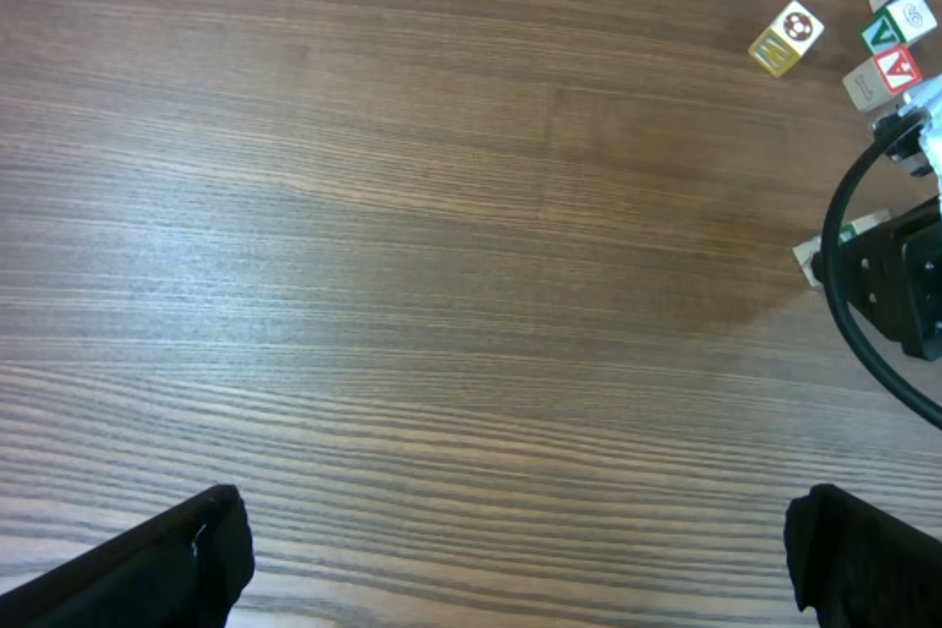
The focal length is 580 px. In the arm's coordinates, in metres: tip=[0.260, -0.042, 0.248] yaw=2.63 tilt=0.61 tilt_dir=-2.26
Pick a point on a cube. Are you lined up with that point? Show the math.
Cube: at (784, 41)
Spot straight below the gripper: (471, 428)
Error right in the image ~ 0.202 m
Error up in the image ~ 0.260 m
Image right, in the arm's axes = (cos(yaw), sin(yaw)) = (cos(2.63), sin(2.63)) = (-0.872, 0.490)
Image up, in the arm's axes = (-sin(yaw), cos(yaw)) = (-0.490, -0.872)
Move = error right * image right + error up * image up = 0.202 * (-0.872, 0.490) + 0.260 * (-0.490, -0.872) = (-0.304, -0.128) m
Goal = tip + move = (0.260, -0.042) + (-0.304, -0.128) = (-0.044, -0.170) m
Length of the move = sqrt((-0.304)**2 + (-0.128)**2) = 0.330 m
Lined up (within 0.02 m)? 0.330 >= 0.02, so no
